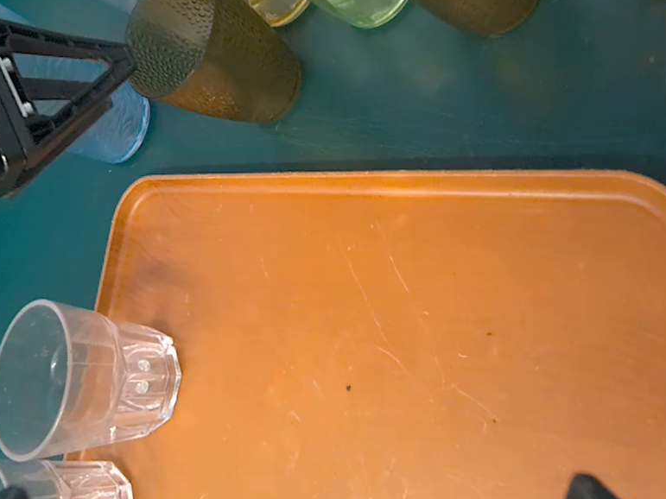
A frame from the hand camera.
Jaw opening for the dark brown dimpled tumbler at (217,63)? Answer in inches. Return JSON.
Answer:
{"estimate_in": 2.6}
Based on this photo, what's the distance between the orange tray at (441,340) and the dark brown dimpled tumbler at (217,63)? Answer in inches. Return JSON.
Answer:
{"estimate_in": 7.1}
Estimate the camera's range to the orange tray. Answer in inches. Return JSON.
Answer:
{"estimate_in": 11.4}
